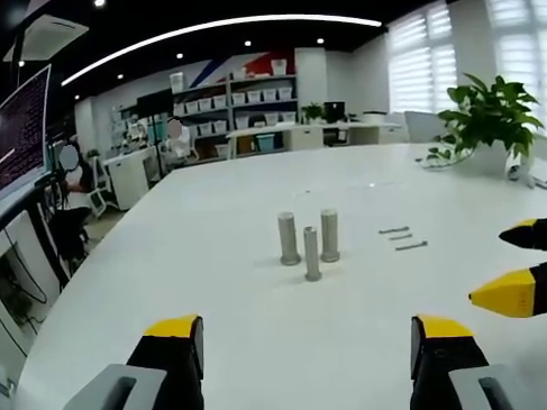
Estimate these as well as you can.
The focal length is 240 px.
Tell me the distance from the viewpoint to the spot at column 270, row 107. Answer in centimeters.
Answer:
486.9 centimeters from the camera.
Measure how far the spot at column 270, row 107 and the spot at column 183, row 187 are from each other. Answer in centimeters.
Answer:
Best guess: 463.2 centimeters.
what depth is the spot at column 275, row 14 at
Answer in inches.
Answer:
Depth: 126.6 inches.
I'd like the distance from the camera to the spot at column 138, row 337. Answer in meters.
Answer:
Depth: 0.192 meters.
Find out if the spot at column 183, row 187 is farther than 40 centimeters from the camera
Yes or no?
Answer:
Yes
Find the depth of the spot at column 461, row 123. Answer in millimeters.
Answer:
Around 592 millimeters.
